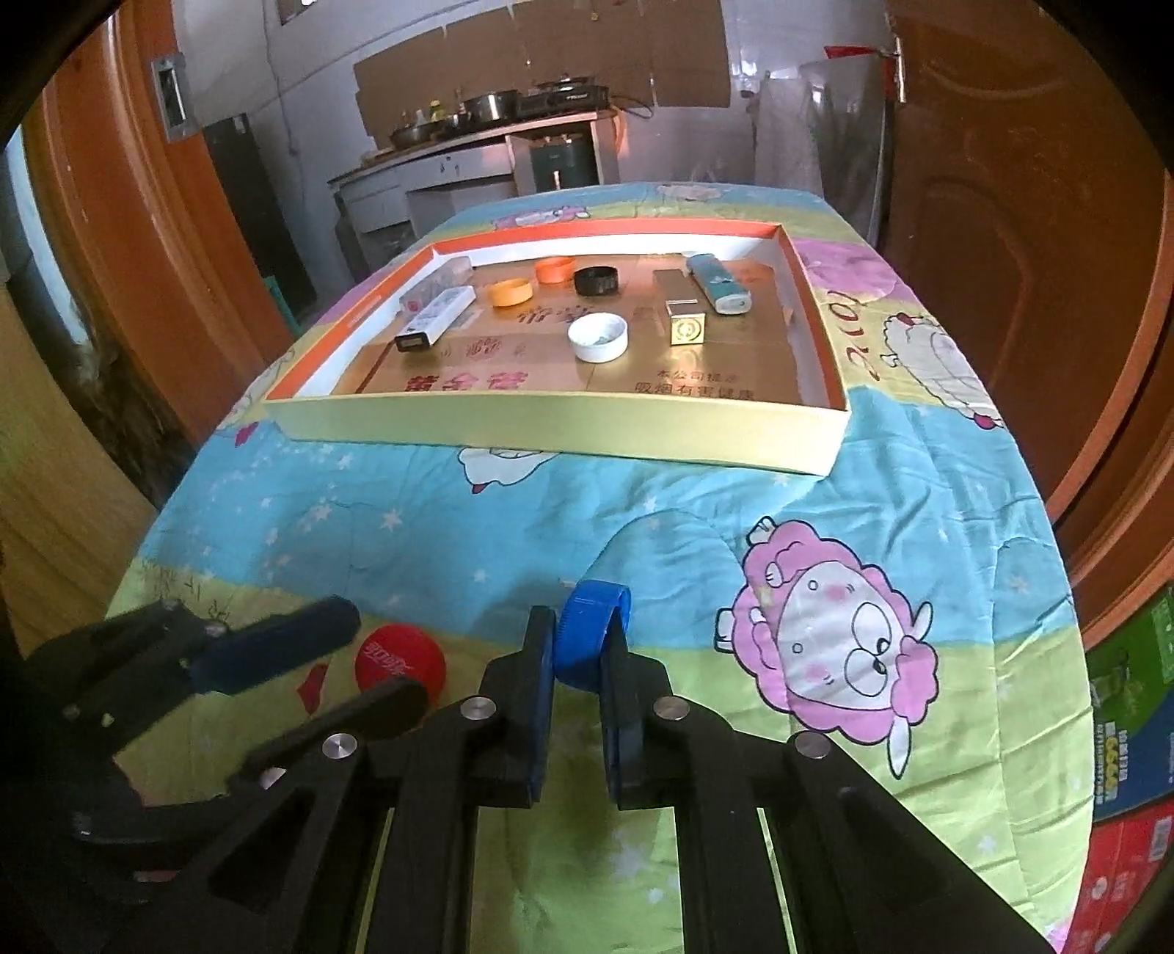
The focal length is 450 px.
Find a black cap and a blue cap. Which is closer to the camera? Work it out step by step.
Black cap: pixel (596, 281), depth ≈ 26.6 cm
Blue cap: pixel (587, 638), depth ≈ 10.5 cm
Compare the depths: 10.5 < 26.6
Answer: blue cap
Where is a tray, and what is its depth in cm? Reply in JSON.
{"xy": [557, 436], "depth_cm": 18.3}
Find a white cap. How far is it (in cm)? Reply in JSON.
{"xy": [599, 338], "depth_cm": 23.3}
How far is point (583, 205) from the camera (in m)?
0.467
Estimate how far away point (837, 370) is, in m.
0.152
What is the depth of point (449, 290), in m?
0.298
